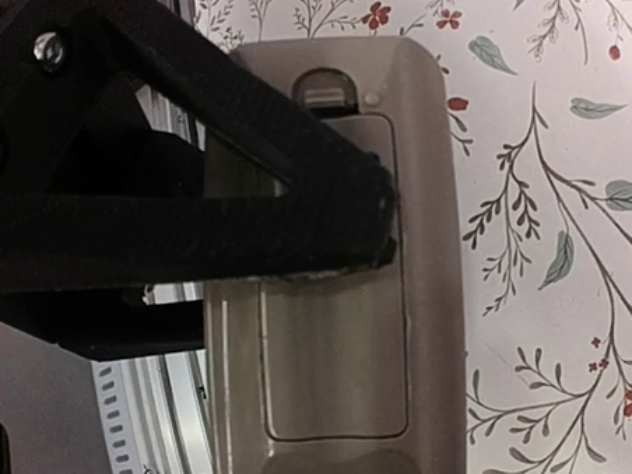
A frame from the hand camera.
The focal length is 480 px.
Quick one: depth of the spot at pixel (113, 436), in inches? 12.2 in
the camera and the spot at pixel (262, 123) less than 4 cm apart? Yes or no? No
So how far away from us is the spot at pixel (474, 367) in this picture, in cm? 19.6 cm
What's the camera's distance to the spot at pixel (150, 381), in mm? 299 mm
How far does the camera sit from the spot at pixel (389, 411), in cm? 7.4 cm
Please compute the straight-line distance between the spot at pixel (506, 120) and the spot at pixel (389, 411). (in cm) 17.8 cm
